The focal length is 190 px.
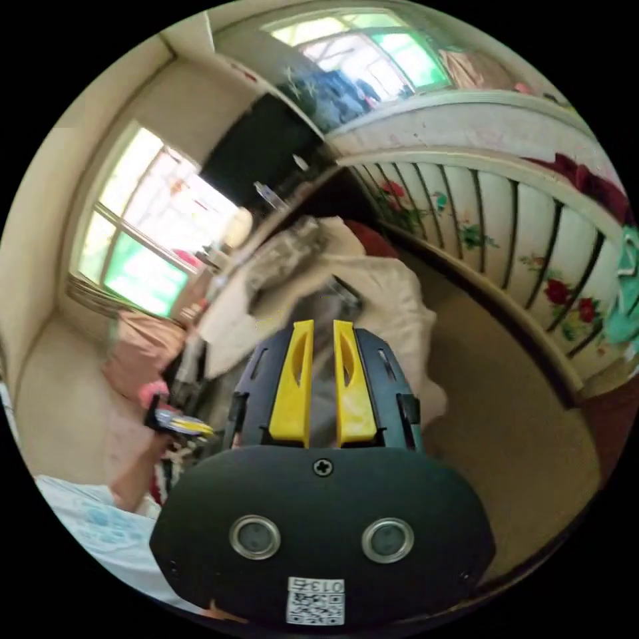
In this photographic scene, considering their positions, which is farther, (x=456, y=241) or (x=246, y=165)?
(x=246, y=165)

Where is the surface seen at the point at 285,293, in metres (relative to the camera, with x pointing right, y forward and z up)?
(-0.138, 0.721, 0.127)

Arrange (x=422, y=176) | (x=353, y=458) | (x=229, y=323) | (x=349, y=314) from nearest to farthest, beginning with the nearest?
(x=353, y=458), (x=349, y=314), (x=422, y=176), (x=229, y=323)

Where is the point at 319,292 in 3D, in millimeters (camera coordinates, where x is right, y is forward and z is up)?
(-3, 556, 99)

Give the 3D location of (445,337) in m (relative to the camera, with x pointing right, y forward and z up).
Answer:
(0.857, 1.106, -0.084)

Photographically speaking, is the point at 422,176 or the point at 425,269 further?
the point at 425,269

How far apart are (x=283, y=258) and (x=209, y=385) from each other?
0.647 m

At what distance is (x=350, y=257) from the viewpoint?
1.746 feet

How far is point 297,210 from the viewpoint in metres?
1.174

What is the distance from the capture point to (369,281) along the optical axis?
473 mm

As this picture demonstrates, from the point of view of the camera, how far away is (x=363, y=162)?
0.845 m

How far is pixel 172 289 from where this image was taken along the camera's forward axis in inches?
79.65

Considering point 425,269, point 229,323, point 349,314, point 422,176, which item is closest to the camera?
point 349,314

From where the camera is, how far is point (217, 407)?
662 millimetres

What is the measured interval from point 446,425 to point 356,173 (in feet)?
5.808

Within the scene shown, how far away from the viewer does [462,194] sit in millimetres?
481

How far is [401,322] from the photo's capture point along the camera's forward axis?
0.368 metres

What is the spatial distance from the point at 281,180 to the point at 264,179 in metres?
0.149

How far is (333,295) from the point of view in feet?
1.688

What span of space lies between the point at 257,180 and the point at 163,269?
164.4 centimetres

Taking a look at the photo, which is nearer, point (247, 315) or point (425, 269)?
point (247, 315)

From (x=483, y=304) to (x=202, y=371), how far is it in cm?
179.8

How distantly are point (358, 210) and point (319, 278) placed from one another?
1.146m
